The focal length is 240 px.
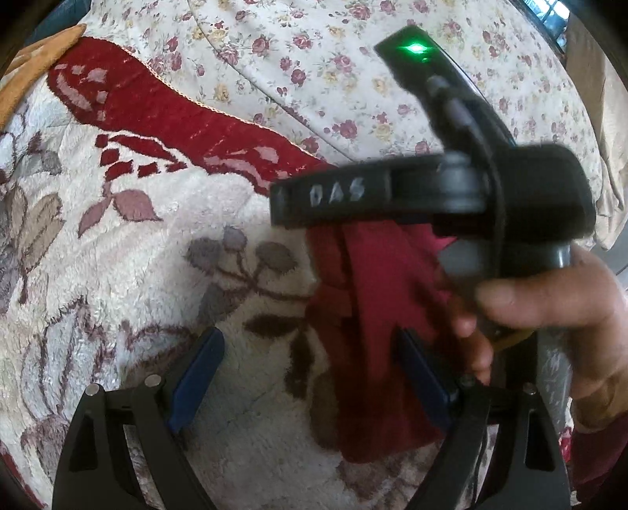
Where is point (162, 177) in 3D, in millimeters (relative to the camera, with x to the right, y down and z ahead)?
(-128, -74, 170)

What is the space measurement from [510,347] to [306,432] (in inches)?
4.21

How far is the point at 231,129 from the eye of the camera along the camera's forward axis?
242 mm

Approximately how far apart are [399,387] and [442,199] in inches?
3.57

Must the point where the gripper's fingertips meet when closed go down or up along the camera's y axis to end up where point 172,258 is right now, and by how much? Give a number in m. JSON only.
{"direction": "up", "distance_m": 0.037}

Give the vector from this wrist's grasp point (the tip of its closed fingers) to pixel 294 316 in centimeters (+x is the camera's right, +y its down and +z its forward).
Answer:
(-0.9, -0.4, 0.7)

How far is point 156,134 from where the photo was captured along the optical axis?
0.632 feet

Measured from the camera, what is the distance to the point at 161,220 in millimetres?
142

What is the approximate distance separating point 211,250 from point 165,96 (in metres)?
0.24

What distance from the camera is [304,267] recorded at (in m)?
0.16

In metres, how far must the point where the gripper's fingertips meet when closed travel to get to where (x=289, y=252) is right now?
0.06

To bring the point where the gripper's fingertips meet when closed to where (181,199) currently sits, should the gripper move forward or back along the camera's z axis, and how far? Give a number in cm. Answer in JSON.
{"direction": "forward", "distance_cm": 2.7}

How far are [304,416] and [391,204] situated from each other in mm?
106

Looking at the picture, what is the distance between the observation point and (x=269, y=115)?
26.2cm

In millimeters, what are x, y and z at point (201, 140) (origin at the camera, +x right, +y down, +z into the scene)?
(-118, -132, 216)

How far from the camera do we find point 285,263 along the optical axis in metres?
0.16

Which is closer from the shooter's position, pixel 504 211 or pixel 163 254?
pixel 504 211

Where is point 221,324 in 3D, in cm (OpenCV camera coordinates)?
(-4.7, 3.2, 11.8)

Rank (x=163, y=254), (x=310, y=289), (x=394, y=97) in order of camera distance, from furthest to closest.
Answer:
(x=394, y=97)
(x=310, y=289)
(x=163, y=254)

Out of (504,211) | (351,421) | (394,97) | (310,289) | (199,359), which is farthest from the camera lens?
(394,97)

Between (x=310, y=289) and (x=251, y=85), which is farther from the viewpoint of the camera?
(x=251, y=85)

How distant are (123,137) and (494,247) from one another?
305 millimetres

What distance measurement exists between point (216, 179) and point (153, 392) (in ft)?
0.52

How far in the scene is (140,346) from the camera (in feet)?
0.28

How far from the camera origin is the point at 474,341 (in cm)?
9.4

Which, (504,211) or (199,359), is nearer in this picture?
(504,211)

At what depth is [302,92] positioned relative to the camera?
0.24m
